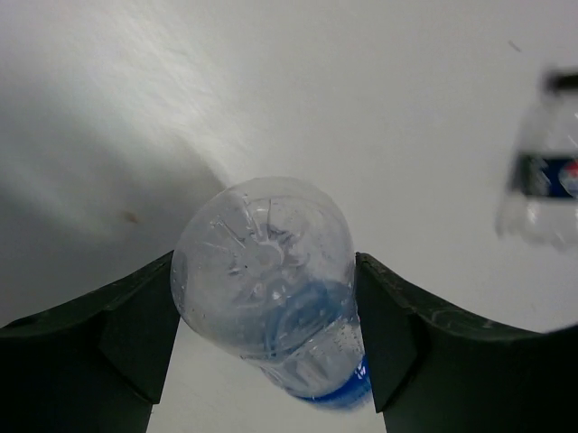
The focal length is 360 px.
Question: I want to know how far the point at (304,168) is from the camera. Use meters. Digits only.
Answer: 0.207

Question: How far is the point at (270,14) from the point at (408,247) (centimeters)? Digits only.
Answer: 19.8

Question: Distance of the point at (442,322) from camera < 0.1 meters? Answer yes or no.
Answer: yes

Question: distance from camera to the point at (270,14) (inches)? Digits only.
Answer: 6.6

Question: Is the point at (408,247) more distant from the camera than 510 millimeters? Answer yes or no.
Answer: no

